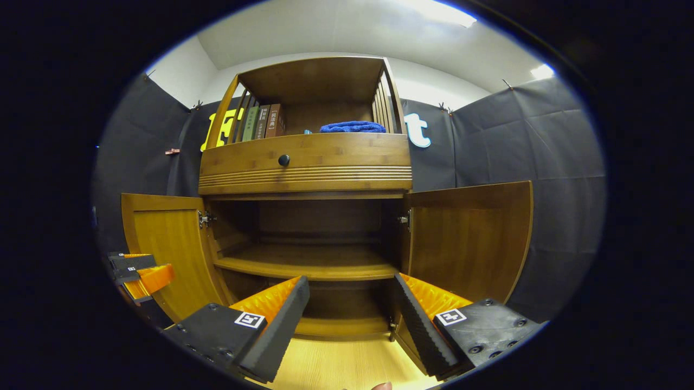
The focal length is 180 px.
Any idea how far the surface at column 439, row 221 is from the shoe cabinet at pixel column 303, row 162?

Best guess: 0.291 m.

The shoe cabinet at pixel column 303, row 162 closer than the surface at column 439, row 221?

Nope.

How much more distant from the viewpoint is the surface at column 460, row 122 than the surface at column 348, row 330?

The surface at column 460, row 122 is farther by 0.544 m.

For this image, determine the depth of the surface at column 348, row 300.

0.650 m.

